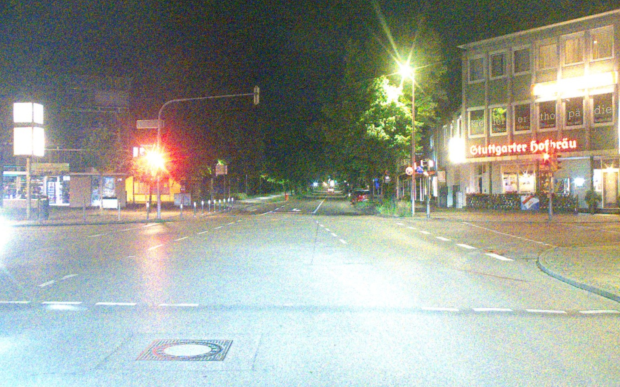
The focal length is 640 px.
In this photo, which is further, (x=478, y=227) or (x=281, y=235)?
(x=478, y=227)

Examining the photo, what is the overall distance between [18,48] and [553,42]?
3374 cm

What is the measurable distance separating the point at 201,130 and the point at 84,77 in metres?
10.7

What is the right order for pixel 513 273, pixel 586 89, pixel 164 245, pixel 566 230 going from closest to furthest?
pixel 513 273, pixel 164 245, pixel 566 230, pixel 586 89

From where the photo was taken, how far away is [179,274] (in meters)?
11.4

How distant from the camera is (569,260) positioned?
13.2 meters

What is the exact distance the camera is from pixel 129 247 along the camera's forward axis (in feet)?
54.8

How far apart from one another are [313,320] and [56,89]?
49073 mm

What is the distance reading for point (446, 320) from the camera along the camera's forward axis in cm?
752

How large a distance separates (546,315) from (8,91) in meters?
42.9

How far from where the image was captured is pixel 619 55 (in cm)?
3296

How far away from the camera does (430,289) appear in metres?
9.96

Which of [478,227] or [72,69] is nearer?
[478,227]

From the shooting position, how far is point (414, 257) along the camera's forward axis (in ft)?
48.1

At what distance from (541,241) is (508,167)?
25277mm

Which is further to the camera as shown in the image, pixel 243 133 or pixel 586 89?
pixel 243 133

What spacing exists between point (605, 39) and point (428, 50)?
1018 cm

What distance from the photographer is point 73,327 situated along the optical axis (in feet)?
23.1

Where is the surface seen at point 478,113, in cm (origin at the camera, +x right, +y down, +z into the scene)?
(1082, -489, 4103)

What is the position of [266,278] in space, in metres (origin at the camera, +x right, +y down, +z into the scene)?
(-0.74, 1.38, 10.92)

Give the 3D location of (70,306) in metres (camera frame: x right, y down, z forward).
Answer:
(-3.05, 1.37, 8.22)

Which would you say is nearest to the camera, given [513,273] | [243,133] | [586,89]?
[513,273]

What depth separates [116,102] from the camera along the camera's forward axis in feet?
173
